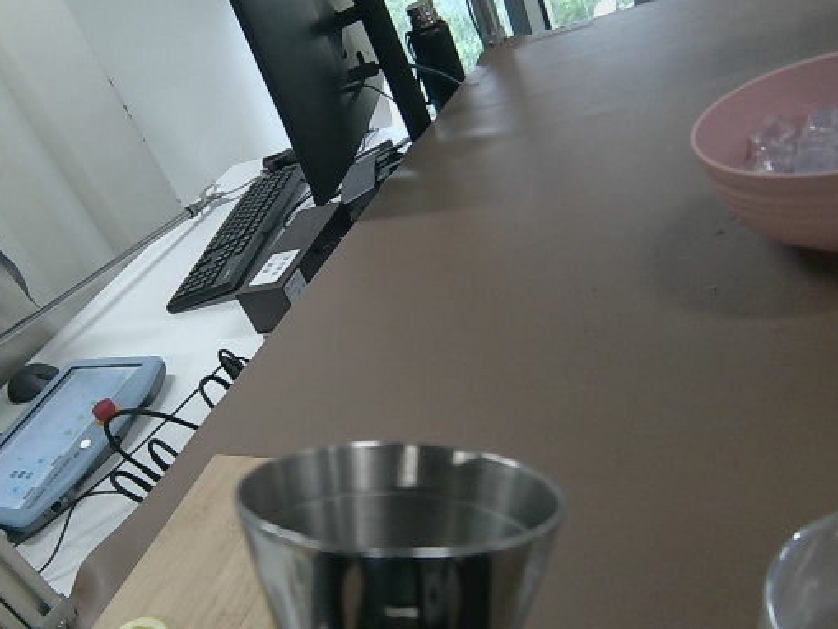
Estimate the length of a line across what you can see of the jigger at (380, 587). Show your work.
True size ≈ 6.6 cm
Opposite edges: (260, 587), (535, 587)
Size in the image = 535 − 260 = 275 px
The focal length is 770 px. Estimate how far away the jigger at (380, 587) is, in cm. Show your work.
Depth = focal length × true size / size in the image = 770 × 6.6 / 275 = 18.5 cm
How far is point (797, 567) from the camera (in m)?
0.20
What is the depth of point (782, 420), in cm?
46.8
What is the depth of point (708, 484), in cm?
45.4
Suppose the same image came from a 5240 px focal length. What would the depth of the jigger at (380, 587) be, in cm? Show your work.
Depth = focal length × true size / size in the image = 5240 × 6.6 / 275 = 125.8 cm
